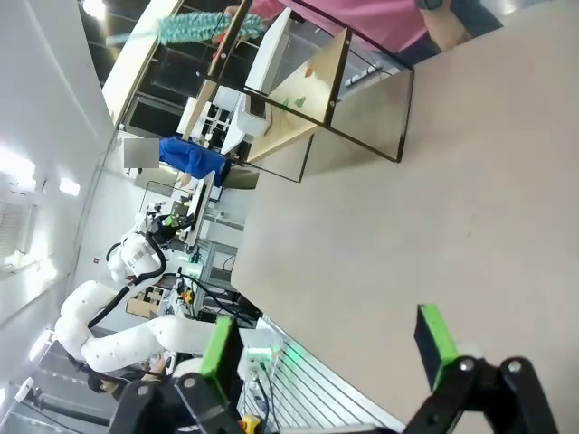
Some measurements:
Checking: how far is the spot at <479, 313> from my camera right now in cm?

32.3 centimeters

What is the distance between the camera and the spot at <384, 201> in cm?

54.3 centimeters

Which would the camera see as farther away: the spot at <433, 290> or the spot at <335, 419>?

The spot at <335, 419>

Estimate the distance between the camera and the spot at <280, 173>. Report lengths in cm.

103.6 centimeters

If I'm looking through this camera, how far away is the spot at <274, 170> in cm?

108.8 centimeters

The spot at <510, 72> is how far from the camera in cm?

34.0 centimeters

